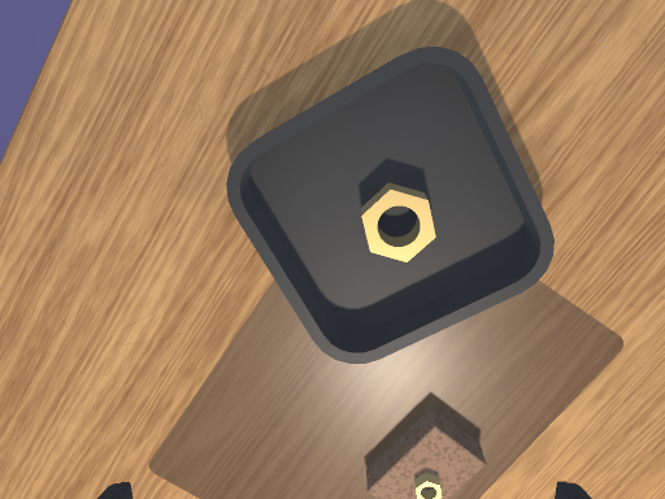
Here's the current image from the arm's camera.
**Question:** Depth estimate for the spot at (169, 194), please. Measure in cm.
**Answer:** 34 centimeters.

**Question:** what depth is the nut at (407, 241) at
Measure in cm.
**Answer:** 32 centimeters.

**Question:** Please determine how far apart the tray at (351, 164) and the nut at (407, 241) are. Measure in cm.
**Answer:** 6 centimeters.

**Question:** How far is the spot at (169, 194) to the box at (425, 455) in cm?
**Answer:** 23 centimeters.

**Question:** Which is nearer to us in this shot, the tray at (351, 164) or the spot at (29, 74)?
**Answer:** The tray at (351, 164).

